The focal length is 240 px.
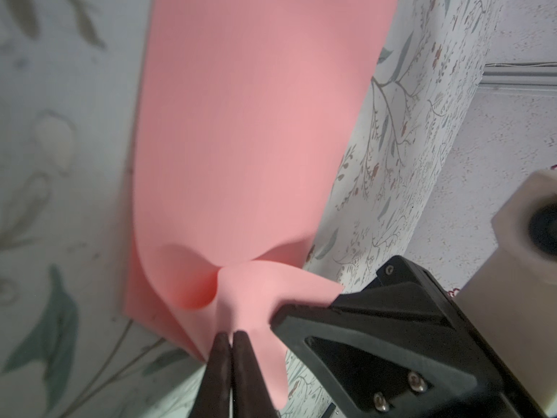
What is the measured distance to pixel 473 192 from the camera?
26.53 inches

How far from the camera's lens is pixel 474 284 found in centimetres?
14.4

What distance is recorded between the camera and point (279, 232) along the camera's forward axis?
0.10m

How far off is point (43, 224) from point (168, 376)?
2.51 inches

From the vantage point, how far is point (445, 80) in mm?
290

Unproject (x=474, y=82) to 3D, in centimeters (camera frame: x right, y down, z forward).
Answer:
(36.6, -22.7, 54.1)

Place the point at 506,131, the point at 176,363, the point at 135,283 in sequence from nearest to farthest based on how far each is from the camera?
the point at 135,283
the point at 176,363
the point at 506,131

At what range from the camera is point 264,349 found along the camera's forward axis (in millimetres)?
120

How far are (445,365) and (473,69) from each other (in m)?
0.50

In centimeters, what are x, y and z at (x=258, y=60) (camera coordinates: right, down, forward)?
(-0.6, -3.6, 6.3)

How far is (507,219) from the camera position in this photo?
12.5 centimetres

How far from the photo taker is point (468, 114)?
2.266 ft

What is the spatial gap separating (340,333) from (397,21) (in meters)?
0.14

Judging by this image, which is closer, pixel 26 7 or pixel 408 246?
pixel 26 7

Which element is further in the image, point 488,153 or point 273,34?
point 488,153

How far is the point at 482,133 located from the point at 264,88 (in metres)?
0.78

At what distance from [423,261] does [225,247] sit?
740mm

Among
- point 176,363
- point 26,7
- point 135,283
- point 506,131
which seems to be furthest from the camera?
point 506,131

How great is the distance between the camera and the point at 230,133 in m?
0.06

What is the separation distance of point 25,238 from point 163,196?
0.083 feet

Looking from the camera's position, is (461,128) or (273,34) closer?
(273,34)

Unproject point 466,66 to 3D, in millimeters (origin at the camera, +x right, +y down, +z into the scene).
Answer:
(246, -179, 378)

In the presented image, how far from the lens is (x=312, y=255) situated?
14.5 centimetres
